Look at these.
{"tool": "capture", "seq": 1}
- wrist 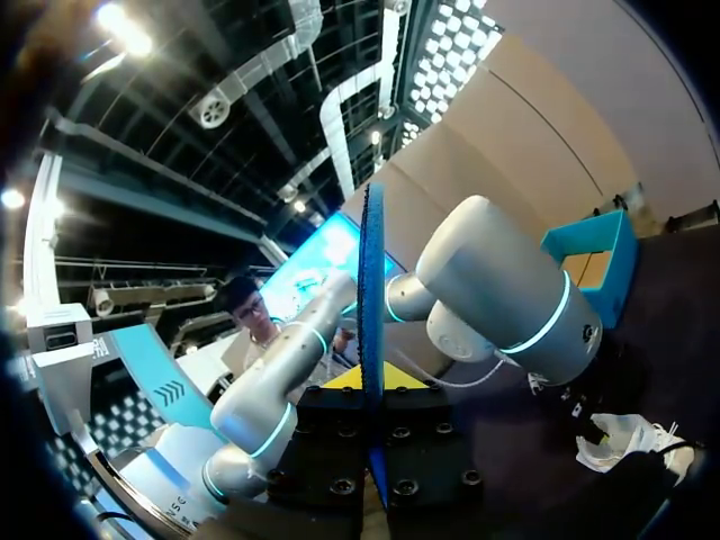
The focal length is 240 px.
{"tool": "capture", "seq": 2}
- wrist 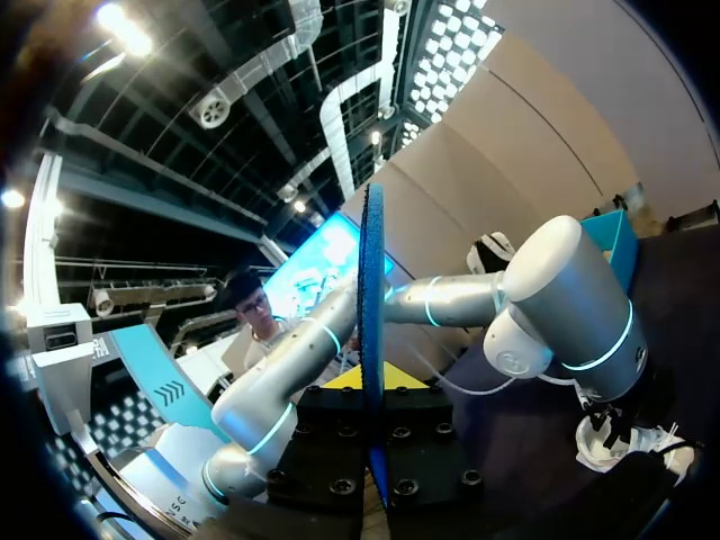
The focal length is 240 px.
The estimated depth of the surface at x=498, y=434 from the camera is 0.4m.
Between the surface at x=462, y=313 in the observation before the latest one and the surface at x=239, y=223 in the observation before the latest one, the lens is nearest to the surface at x=462, y=313 in the observation before the latest one.
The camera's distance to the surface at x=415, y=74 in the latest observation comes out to 4.0m.
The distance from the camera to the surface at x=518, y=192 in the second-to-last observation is 2.0m.
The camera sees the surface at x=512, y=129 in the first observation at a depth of 1.6m.
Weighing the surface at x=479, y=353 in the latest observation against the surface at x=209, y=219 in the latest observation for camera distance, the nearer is the surface at x=479, y=353 in the latest observation.
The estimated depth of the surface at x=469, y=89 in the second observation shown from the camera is 1.6m.
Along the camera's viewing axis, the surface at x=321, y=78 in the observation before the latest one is 3.5m out.
